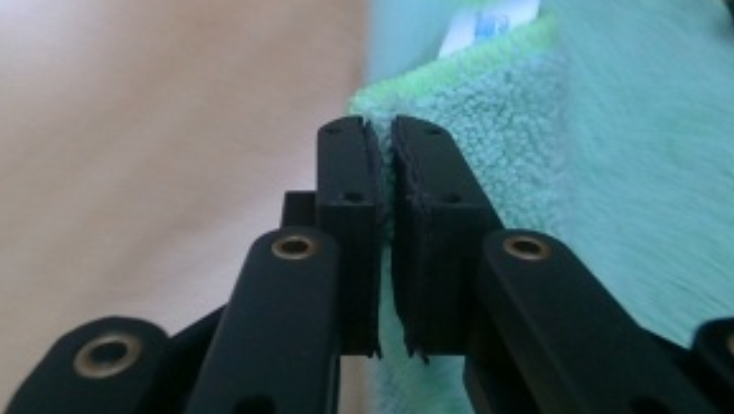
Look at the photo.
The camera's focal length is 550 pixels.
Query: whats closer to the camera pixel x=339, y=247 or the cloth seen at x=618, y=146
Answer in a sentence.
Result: In this photo, of pixel x=339, y=247 and the cloth seen at x=618, y=146, the one closer to the camera is pixel x=339, y=247.
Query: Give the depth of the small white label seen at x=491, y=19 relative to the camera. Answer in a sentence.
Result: The camera sees the small white label seen at x=491, y=19 at a depth of 17.8 centimeters.
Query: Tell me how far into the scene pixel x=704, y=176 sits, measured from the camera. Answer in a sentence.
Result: In this image, the depth of pixel x=704, y=176 is roughly 16.5 centimeters.
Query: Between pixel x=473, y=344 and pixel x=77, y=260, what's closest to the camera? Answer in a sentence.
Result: Between pixel x=77, y=260 and pixel x=473, y=344, the nearer to the camera turns out to be pixel x=473, y=344.
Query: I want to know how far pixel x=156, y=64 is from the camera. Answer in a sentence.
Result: As far as I can tell, pixel x=156, y=64 is 17.0 centimeters from the camera.
